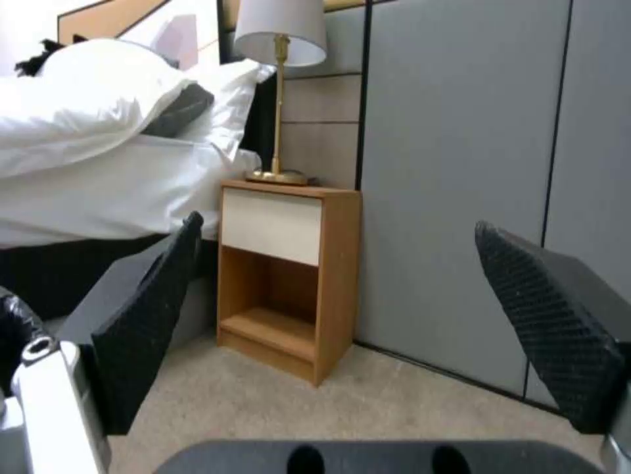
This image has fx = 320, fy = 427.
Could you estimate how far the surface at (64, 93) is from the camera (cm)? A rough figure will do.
67 centimetres

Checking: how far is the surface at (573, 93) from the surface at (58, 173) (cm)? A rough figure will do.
125 centimetres

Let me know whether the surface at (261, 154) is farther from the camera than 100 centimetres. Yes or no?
yes

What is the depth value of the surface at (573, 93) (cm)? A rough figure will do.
84 centimetres

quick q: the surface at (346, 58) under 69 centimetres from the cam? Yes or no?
no

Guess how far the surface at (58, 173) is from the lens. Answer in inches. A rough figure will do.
26 inches

